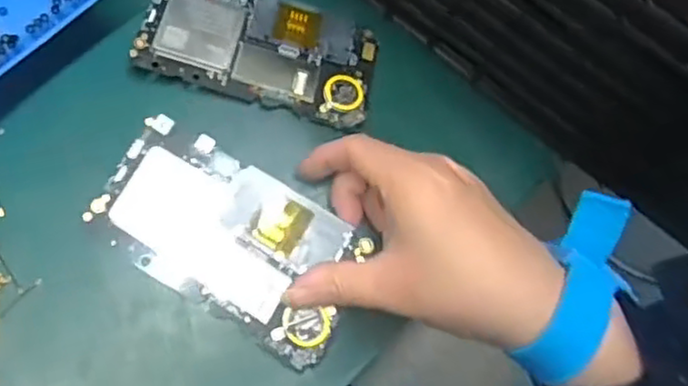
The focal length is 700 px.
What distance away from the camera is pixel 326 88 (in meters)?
0.367

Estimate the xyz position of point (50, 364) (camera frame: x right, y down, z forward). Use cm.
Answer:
(-12.9, 7.5, 29.8)

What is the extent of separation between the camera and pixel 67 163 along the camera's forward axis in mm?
325

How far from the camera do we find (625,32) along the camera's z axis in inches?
12.35

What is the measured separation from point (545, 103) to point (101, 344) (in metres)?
0.249

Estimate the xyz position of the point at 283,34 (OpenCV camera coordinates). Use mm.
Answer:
(-34, -86, 367)

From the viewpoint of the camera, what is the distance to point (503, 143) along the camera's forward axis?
408 mm

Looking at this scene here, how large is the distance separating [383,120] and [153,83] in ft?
0.481

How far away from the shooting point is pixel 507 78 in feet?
1.247

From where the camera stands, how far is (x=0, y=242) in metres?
0.306

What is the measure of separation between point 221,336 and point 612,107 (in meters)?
0.211

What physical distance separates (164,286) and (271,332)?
52mm

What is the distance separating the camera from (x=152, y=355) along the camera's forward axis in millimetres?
311

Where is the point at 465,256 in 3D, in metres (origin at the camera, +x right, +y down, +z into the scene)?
(0.045, 0.023, 0.294)

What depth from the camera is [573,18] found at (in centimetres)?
32.5

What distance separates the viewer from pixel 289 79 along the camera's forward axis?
1.184ft

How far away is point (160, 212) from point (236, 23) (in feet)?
0.365
